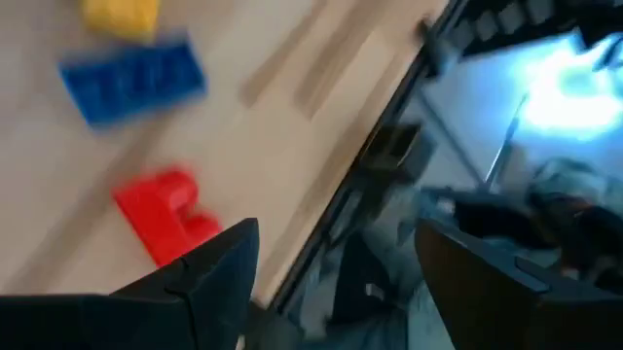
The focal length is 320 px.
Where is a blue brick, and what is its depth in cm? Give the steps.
Pixel: (148, 78)
Endpoints: (127, 48), (141, 111)
Span in the image = √((141 - 127)² + (111 - 48)²) = 65 px
Actual span ≈ 3.3 cm
Depth = focal length · actual span / span in the image = 320 · 3.3 / 65 = 16.2 cm
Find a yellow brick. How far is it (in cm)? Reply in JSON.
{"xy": [124, 17], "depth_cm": 15.9}
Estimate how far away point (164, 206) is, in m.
0.17
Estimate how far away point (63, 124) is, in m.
0.17
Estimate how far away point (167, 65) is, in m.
0.17
